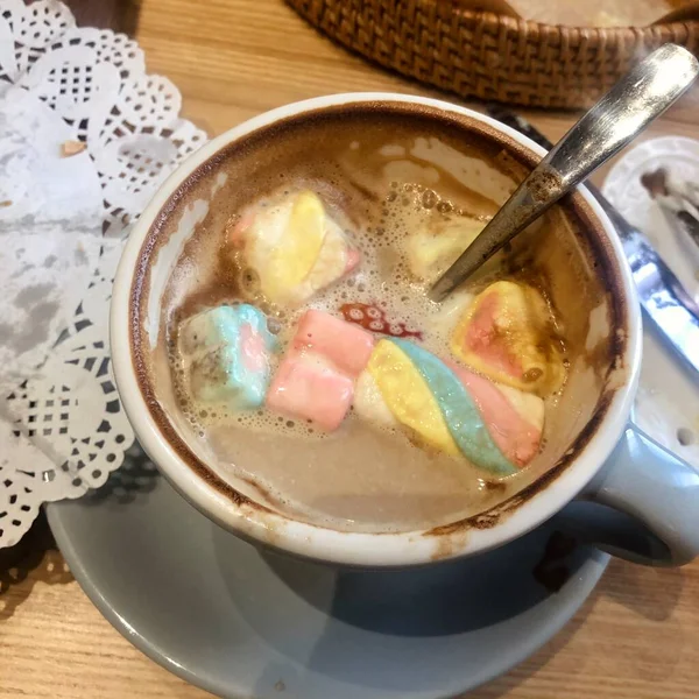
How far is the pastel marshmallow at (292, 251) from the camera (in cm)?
18.2
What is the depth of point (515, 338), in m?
0.17
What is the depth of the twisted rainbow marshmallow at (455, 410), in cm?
16.6
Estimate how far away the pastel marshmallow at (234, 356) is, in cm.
16.7
